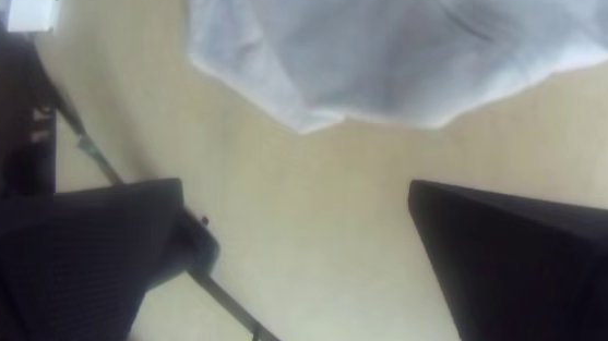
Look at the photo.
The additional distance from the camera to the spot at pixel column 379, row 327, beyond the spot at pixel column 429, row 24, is 5.8cm.
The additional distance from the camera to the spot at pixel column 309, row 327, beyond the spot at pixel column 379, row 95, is 6.5cm.
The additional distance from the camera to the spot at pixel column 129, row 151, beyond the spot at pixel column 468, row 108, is 14.3cm.
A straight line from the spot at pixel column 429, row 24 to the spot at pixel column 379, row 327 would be 16.6cm long.
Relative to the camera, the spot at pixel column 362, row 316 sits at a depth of 20.7cm.
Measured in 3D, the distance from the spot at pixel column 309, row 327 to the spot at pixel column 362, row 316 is 4.3cm.
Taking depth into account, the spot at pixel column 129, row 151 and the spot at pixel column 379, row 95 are 22.0cm apart.
